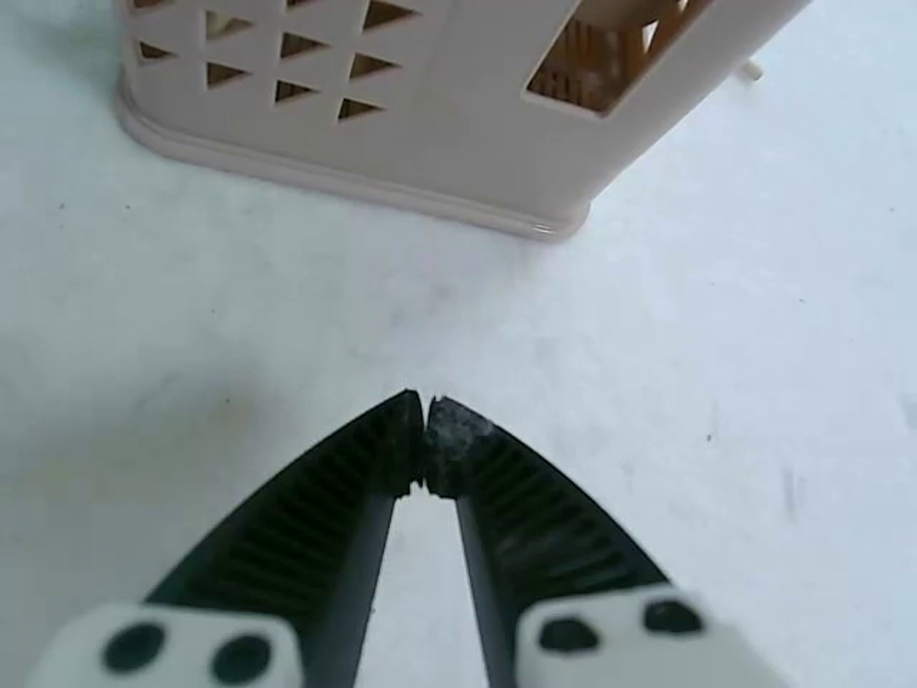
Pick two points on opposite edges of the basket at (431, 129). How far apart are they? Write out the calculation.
True size: about 15.1 cm
Opposite edges: (121, 121), (678, 121)
Size in pixels = 678 - 121 = 557 px
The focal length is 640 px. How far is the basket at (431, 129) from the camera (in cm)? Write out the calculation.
Depth = focal length * true size / size in pixels = 640 * 15.1 / 557 = 17.4 cm
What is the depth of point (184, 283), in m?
0.177
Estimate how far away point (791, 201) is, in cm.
27.6
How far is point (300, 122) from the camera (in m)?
0.173
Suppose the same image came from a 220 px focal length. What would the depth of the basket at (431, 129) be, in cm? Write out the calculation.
Depth = focal length * true size / size in pixels = 220 * 15.1 / 557 = 6.0 cm
